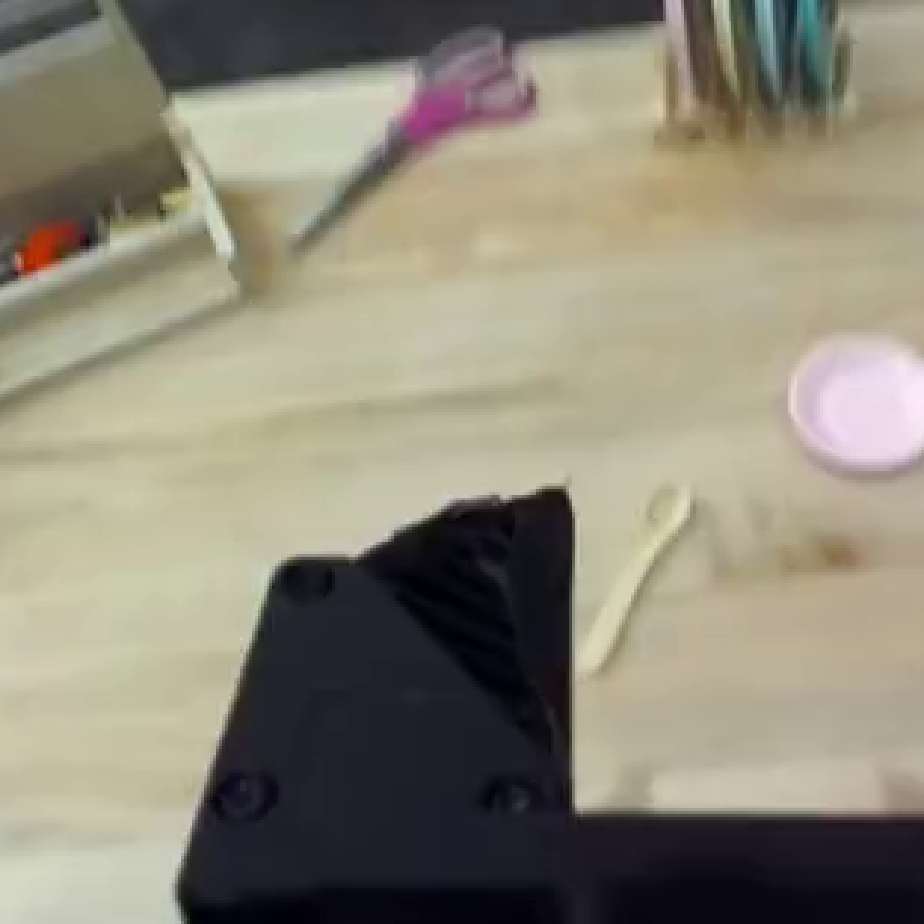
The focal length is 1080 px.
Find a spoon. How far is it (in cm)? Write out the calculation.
Location: (673, 504)
Edges: (586, 675), (680, 487)
Apparent size = √((680 − 586)² + (675 − 487)²) = 210 px
Actual size ≈ 10.9 cm
Distance from the camera = focal length × actual size ÷ apparent size = 1080 × 10.9 ÷ 210 = 56.1 cm
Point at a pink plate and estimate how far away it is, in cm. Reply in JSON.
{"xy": [863, 389], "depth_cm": 57.4}
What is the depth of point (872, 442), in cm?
55.6
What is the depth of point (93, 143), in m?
0.653
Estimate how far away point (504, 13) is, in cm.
188.7
